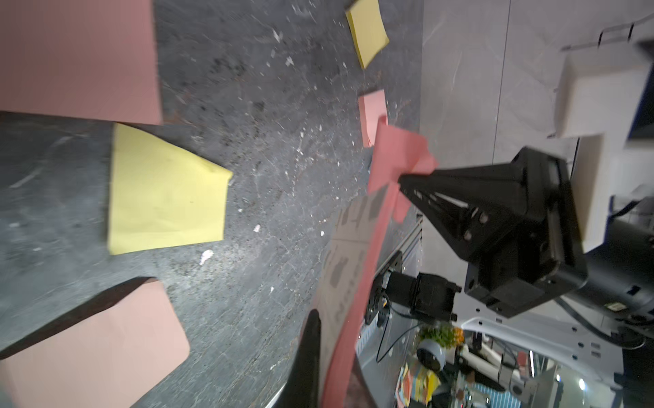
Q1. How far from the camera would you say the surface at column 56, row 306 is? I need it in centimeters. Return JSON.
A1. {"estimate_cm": 12.5}

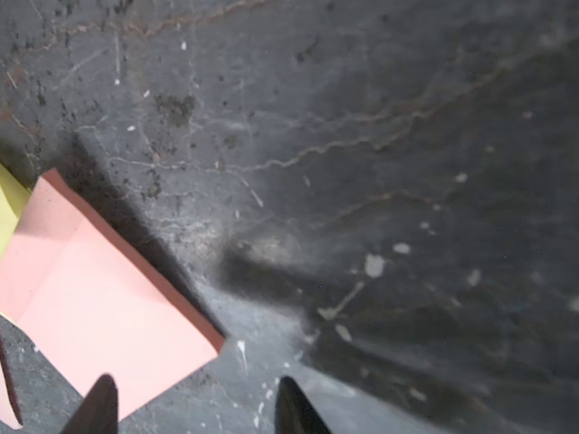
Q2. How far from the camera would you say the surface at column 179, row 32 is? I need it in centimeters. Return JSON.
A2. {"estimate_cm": 8.8}

